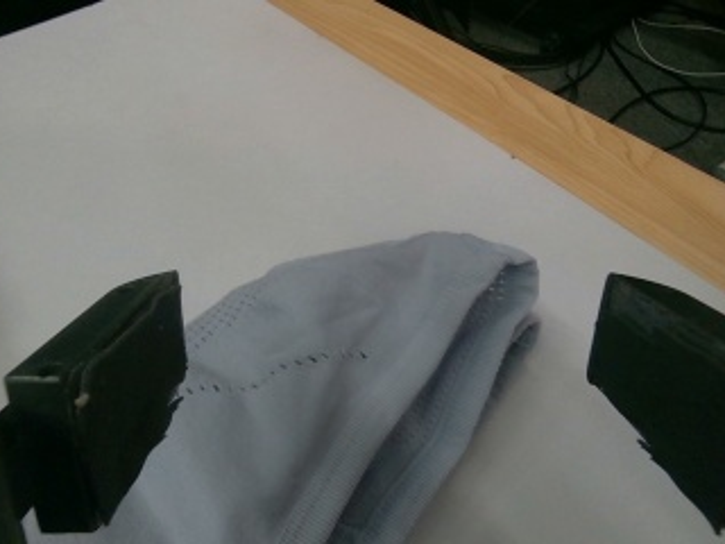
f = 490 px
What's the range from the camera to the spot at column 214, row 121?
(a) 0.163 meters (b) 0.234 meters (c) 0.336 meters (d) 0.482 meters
c
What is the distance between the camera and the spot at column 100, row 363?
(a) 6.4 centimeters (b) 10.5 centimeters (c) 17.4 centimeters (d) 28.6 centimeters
a
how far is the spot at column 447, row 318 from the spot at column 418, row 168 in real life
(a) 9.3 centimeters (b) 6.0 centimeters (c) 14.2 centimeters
c
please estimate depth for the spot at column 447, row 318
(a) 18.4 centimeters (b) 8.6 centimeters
a
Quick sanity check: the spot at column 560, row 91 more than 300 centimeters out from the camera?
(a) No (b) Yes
a
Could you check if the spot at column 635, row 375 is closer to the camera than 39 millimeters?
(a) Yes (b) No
b
